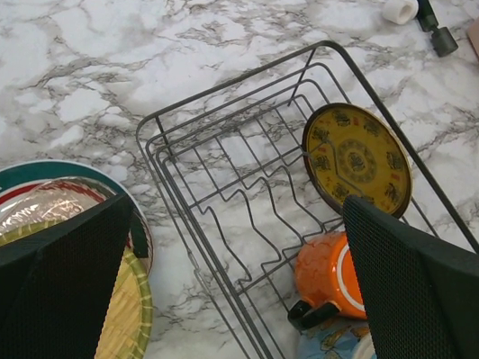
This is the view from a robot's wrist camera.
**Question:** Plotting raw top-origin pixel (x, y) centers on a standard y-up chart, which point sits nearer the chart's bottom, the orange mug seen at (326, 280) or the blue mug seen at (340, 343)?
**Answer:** the orange mug

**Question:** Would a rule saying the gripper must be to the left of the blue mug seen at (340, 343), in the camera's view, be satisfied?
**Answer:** yes

